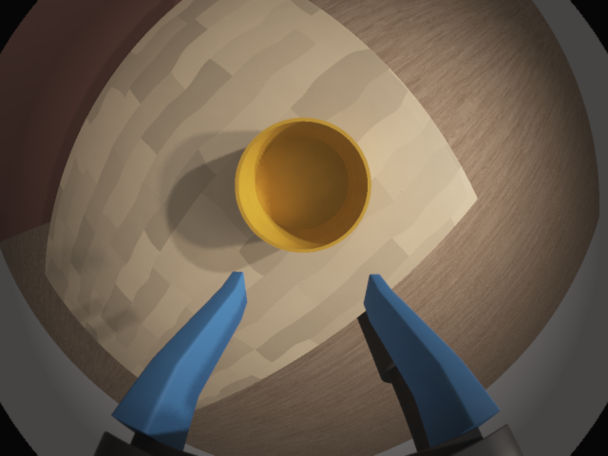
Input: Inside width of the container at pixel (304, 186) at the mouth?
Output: 119mm
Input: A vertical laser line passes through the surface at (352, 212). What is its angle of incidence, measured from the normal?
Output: 84°
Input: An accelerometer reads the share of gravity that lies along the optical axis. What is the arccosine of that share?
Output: 15°
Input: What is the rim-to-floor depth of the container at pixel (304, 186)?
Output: 50mm
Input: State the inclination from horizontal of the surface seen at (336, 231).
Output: 85°
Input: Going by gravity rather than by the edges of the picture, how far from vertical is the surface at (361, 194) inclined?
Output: 5°
